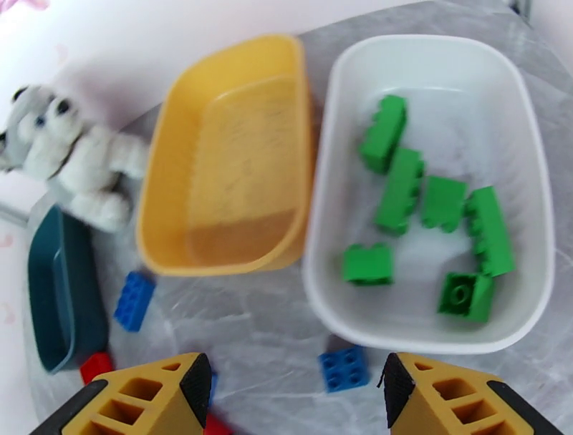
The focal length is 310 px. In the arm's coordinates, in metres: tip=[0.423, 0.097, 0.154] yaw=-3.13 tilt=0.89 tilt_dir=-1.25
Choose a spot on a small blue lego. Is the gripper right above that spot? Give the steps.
Small blue lego: pixel (344, 368)
Where the gripper would land: (358, 345)
Error right in the image ≈ -0.011 m
Error up in the image ≈ -0.018 m
Image right, in the arm's axes = (cos(yaw), sin(yaw)) = (cos(-3.13), sin(-3.13)) = (-1.000, -0.012)
Image up, in the arm's axes = (-sin(yaw), cos(yaw)) = (0.012, -1.000)
Move = error right * image right + error up * image up = -0.011 * (-1.000, -0.012) + (-0.018) * (0.012, -1.000) = (0.011, 0.018) m
Goal = tip + move = (0.423, 0.097) + (0.011, 0.018) = (0.434, 0.115) m
Length of the move = sqrt(0.011^2 + 0.018^2) = 0.021 m
Lined up (within 0.02 m)? 0.021 >= 0.02, so no
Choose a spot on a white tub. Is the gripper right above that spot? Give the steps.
White tub: pixel (319, 215)
Where the gripper would land: (358, 345)
Error right in the image ≈ -0.014 m
Error up in the image ≈ 0.084 m
Image right, in the arm's axes = (cos(yaw), sin(yaw)) = (cos(-3.13), sin(-3.13)) = (-1.000, -0.012)
Image up, in the arm's axes = (-sin(yaw), cos(yaw)) = (0.012, -1.000)
Move = error right * image right + error up * image up = -0.014 * (-1.000, -0.012) + 0.084 * (0.012, -1.000) = (0.015, -0.084) m
Goal = tip + move = (0.423, 0.097) + (0.015, -0.084) = (0.438, 0.013) m
Length of the move = sqrt(0.015^2 + (-0.084)^2) = 0.085 m
Lined up (within 0.02 m)? 0.085 >= 0.02, so no
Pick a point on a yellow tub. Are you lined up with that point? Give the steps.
Yellow tub: pixel (223, 158)
Where the gripper would land: (358, 345)
Error right in the image ≈ -0.134 m
Error up in the image ≈ 0.189 m
Image right, in the arm's axes = (cos(yaw), sin(yaw)) = (cos(-3.13), sin(-3.13)) = (-1.000, -0.012)
Image up, in the arm's axes = (-sin(yaw), cos(yaw)) = (0.012, -1.000)
Move = error right * image right + error up * image up = -0.134 * (-1.000, -0.012) + 0.189 * (0.012, -1.000) = (0.136, -0.187) m
Goal = tip + move = (0.423, 0.097) + (0.136, -0.187) = (0.559, -0.090) m
Length of the move = sqrt(0.136^2 + (-0.187)^2) = 0.231 m
Lined up (within 0.02 m)? 0.231 >= 0.02, so no
